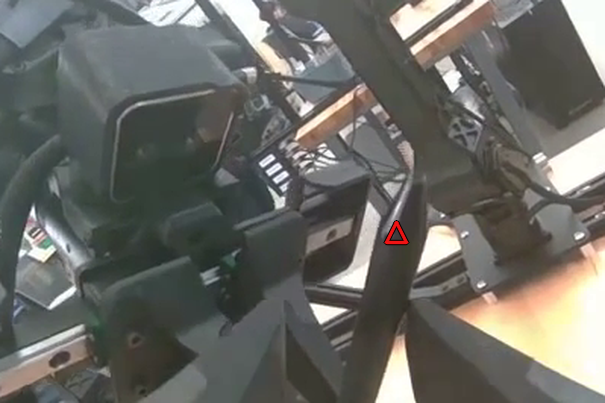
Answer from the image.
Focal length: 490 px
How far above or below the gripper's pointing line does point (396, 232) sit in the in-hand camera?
up by 0.9 inches
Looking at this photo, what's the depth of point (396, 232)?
approx. 3.9 inches
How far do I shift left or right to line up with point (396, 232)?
right by 0.3 inches
